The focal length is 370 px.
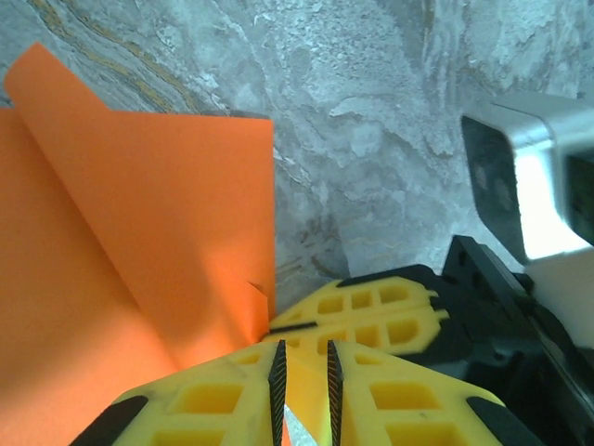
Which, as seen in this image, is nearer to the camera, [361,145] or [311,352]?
[311,352]

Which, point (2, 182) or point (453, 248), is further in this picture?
point (453, 248)

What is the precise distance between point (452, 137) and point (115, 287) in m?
0.21

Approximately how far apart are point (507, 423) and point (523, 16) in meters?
0.34

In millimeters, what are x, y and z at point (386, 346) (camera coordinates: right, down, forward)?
(27, 38, 114)

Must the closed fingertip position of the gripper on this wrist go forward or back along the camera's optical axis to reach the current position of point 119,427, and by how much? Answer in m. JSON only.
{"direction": "back", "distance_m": 0.039}

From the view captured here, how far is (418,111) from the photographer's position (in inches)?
7.79

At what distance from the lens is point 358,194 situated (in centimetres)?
17.1

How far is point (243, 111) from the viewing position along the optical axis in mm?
121

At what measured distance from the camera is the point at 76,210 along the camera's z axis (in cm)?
9.0

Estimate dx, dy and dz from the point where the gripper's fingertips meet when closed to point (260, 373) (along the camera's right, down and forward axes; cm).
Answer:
(-0.9, -0.6, -2.2)

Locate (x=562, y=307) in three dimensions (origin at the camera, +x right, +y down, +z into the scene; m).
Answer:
(0.086, 0.027, 0.118)

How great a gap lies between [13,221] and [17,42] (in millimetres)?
39

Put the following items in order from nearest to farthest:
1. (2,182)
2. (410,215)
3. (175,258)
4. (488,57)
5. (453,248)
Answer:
(2,182) < (175,258) < (453,248) < (410,215) < (488,57)

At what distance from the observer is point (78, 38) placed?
86 millimetres

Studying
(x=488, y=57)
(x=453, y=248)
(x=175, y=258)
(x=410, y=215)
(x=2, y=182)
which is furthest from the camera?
(x=488, y=57)

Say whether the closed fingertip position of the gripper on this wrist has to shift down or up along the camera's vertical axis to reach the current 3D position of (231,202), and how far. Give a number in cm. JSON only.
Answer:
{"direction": "up", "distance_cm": 4.2}

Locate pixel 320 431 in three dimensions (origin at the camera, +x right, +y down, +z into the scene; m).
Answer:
(0.006, 0.068, 0.118)

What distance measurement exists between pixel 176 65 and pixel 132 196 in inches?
1.56

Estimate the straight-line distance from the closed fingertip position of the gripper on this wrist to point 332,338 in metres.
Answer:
0.03

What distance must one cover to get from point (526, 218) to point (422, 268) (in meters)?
0.05

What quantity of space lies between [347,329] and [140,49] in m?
0.10

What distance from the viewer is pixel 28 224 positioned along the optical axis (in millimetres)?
84

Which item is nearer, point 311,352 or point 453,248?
point 311,352

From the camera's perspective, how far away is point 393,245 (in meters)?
0.20

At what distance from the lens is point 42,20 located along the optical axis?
8.1 cm

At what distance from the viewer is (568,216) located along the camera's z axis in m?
0.09
